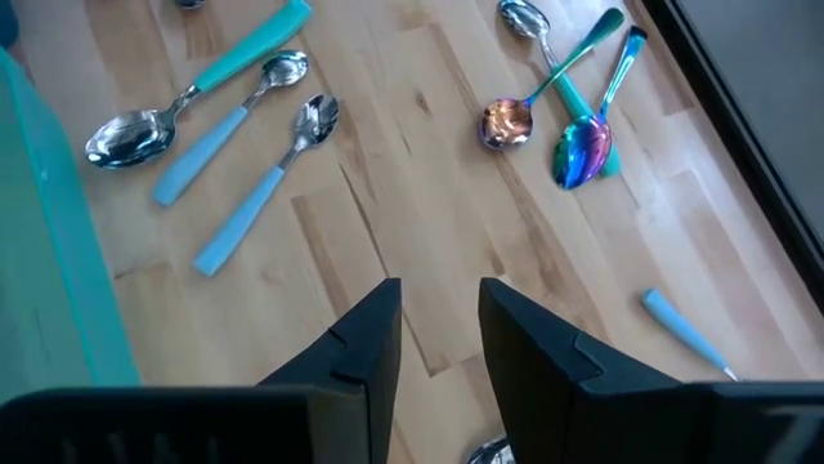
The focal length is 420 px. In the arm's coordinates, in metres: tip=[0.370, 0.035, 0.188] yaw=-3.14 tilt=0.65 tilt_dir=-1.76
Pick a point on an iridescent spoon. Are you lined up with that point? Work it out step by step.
Iridescent spoon: pixel (585, 143)
Spot straight below the gripper: (386, 331)
Error right in the image ≈ 0.163 m
Error up in the image ≈ 0.155 m
Image right, in the arm's axes = (cos(yaw), sin(yaw)) = (cos(-3.14), sin(-3.14)) = (-1.000, -0.002)
Image up, in the arm's axes = (-sin(yaw), cos(yaw)) = (0.002, -1.000)
Move = error right · image right + error up · image up = 0.163 · (-1.000, -0.002) + 0.155 · (0.002, -1.000) = (-0.163, -0.155) m
Target = tip + move = (0.370, 0.035) + (-0.163, -0.155) = (0.207, -0.120) m
Distance to move = √((-0.163)² + (-0.155)²) = 0.225 m
Lined up (within 0.02 m)? 0.225 ≥ 0.02, so no
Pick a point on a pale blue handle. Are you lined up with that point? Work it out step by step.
Pale blue handle: pixel (187, 166)
Spot straight below the gripper: (386, 331)
Error right in the image ≈ -0.141 m
Error up in the image ≈ 0.106 m
Image right, in the arm's axes = (cos(yaw), sin(yaw)) = (cos(-3.14), sin(-3.14)) = (-1.000, -0.002)
Image up, in the arm's axes = (-sin(yaw), cos(yaw)) = (0.002, -1.000)
Move = error right · image right + error up · image up = -0.141 · (-1.000, -0.002) + 0.106 · (0.002, -1.000) = (0.141, -0.106) m
Target = tip + move = (0.370, 0.035) + (0.141, -0.106) = (0.511, -0.071) m
Distance to move = √(0.141² + (-0.106)²) = 0.176 m
Lined up (within 0.02 m)? 0.176 ≥ 0.02, so no
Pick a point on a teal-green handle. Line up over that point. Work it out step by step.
Teal-green handle: pixel (273, 32)
Spot straight below the gripper: (386, 331)
Error right in the image ≈ -0.094 m
Error up in the image ≈ 0.221 m
Image right, in the arm's axes = (cos(yaw), sin(yaw)) = (cos(-3.14), sin(-3.14)) = (-1.000, -0.002)
Image up, in the arm's axes = (-sin(yaw), cos(yaw)) = (0.002, -1.000)
Move = error right · image right + error up · image up = -0.094 · (-1.000, -0.002) + 0.221 · (0.002, -1.000) = (0.094, -0.221) m
Target = tip + move = (0.370, 0.035) + (0.094, -0.221) = (0.464, -0.186) m
Distance to move = √(0.094² + (-0.221)²) = 0.240 m
Lined up already (within 0.02 m)? 0.240 ≥ 0.02, so no
